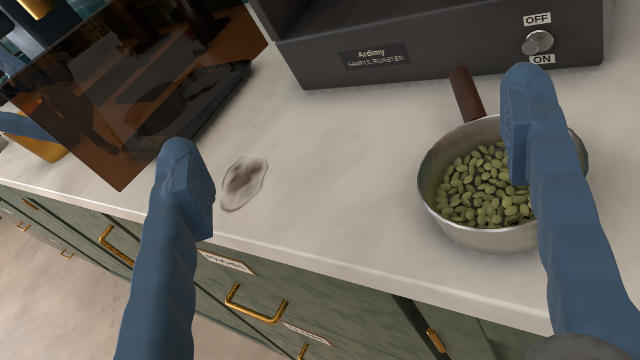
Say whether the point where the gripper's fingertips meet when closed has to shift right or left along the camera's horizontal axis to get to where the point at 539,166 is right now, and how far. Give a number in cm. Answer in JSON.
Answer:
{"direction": "right", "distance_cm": 5.0}

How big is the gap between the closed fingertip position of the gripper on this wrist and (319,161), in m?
0.264

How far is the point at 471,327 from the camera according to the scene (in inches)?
13.23

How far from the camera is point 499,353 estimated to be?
1.229ft

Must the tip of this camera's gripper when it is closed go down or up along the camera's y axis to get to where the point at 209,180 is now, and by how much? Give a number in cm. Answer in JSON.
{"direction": "down", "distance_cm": 2.0}

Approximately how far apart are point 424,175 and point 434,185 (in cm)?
1.7

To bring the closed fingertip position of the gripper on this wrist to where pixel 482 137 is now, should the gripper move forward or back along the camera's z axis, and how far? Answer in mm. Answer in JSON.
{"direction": "forward", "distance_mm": 154}

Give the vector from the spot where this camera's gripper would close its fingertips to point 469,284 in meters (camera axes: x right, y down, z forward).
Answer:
(0.090, 0.089, 0.099)

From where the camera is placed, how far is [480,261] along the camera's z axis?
0.281m

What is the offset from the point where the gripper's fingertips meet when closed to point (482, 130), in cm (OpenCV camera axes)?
(11.9, -2.0, 15.0)

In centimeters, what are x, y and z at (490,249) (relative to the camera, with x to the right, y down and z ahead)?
(11.4, 4.7, 27.4)

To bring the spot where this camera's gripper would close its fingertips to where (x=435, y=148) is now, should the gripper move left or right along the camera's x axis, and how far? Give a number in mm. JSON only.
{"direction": "right", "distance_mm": 81}

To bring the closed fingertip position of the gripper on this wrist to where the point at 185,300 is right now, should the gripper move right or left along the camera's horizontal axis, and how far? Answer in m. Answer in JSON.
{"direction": "left", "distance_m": 0.050}

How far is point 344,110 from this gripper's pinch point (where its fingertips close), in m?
0.314

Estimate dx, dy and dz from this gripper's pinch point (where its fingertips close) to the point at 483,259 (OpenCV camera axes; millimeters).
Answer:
(102, 74, 106)

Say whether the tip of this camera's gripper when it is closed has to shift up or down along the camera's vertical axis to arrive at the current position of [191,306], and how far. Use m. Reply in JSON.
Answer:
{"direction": "down", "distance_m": 0.057}

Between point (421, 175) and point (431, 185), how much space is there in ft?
0.054

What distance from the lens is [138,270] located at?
0.378 ft

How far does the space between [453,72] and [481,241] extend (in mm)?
161

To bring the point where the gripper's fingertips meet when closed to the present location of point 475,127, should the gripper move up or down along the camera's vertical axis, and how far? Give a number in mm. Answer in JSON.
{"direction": "up", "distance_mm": 22}
